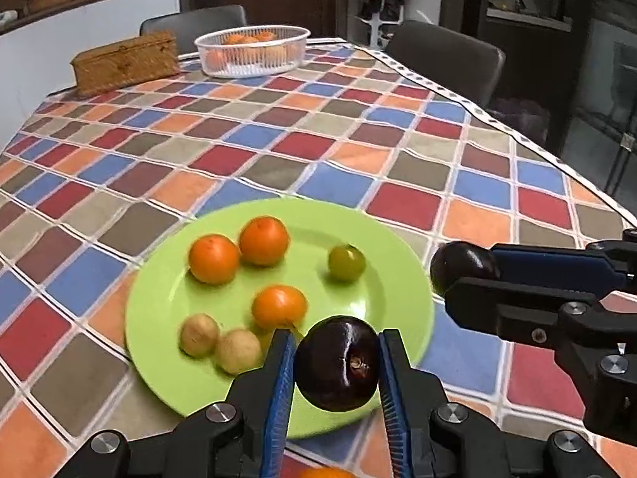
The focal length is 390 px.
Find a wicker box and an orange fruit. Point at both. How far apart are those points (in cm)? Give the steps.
Wicker box: at (142, 59), depth ≈ 72.7 cm
Orange fruit: at (212, 255), depth ≈ 27.6 cm
Offset in the image plane ≈ 54.6 cm
Depth offset = 72.7 - 27.6 = 45.1 cm
Total distance = √(offset in the image plane² + depth offset²) = √(54.6² + 45.1²) = 70.8 cm
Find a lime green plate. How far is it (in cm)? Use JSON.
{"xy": [390, 295], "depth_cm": 27.6}
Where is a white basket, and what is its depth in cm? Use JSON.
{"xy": [275, 55], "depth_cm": 73.9}
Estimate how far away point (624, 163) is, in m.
1.10
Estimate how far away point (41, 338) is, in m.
0.24
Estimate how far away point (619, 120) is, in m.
1.06
